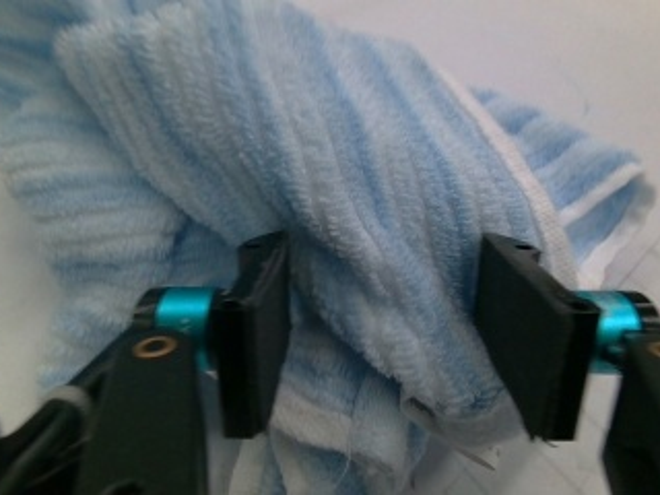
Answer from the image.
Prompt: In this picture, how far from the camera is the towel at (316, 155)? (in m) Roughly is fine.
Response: 0.09m

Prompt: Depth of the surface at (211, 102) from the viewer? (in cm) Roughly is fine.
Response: 9cm

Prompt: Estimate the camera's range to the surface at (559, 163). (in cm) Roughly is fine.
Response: 13cm

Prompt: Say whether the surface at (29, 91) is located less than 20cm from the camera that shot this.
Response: yes

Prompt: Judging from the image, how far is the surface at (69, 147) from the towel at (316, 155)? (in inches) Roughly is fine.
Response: 2in

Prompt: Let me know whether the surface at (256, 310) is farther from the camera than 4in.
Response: no

